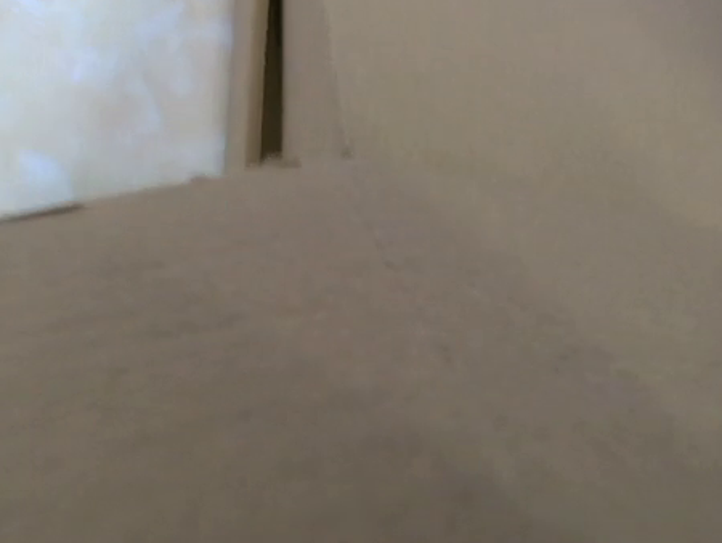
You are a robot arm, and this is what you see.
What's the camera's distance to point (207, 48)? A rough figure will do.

0.23 m

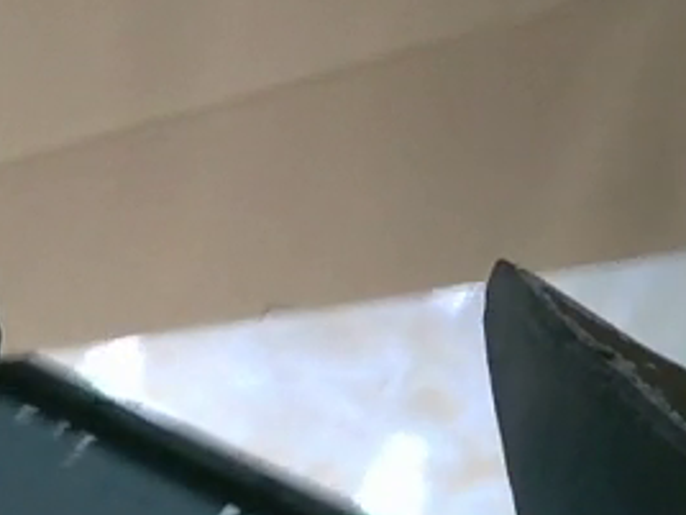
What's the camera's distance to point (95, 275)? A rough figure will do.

0.31 m

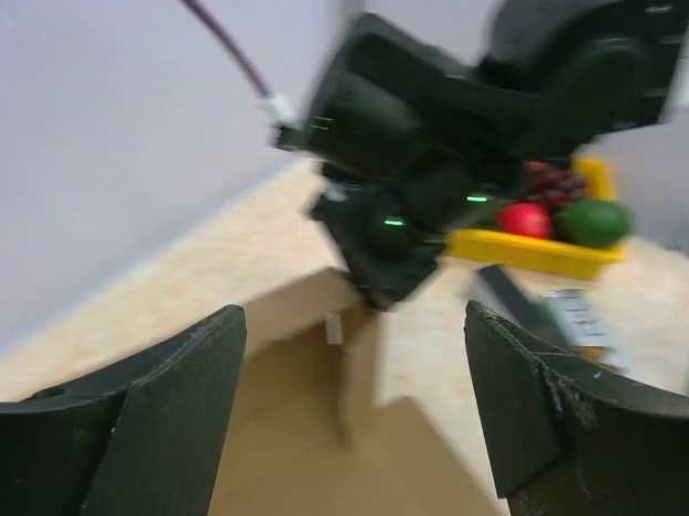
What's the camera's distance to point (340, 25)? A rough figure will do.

0.83 m

